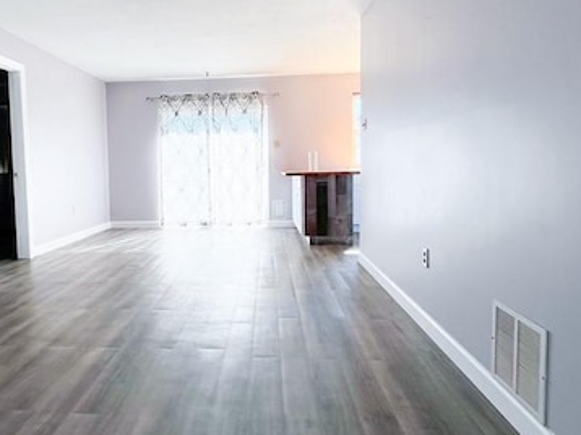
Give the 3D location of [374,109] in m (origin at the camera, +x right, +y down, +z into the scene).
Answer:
(0.69, -0.95, 3.89)

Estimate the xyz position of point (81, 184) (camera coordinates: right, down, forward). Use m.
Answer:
(-3.14, -0.50, 6.22)

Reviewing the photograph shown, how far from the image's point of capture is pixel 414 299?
2961mm

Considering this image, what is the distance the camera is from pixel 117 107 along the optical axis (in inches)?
280

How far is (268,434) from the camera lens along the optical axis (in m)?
1.69

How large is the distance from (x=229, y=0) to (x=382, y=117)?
168 centimetres

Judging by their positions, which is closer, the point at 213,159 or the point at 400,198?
the point at 400,198

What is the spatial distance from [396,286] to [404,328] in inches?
22.4

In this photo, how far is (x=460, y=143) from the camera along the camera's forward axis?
221 centimetres

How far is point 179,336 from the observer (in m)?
2.58

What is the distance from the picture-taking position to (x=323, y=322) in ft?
9.47

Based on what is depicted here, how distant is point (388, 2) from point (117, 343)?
9.97 feet

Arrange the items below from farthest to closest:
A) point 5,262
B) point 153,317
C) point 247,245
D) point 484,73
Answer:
point 247,245 > point 5,262 > point 153,317 > point 484,73

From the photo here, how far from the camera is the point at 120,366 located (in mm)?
2180

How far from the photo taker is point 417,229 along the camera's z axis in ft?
9.42

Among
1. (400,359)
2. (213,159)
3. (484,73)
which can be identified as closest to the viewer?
(484,73)

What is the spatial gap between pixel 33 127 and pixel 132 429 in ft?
14.3

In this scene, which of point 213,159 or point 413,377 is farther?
point 213,159

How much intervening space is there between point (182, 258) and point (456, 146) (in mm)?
3337

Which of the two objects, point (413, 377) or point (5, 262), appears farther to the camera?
point (5, 262)

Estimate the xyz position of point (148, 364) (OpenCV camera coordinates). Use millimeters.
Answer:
(-731, 738, 2207)

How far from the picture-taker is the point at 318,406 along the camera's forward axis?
74.7 inches

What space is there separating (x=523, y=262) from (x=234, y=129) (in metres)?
5.98
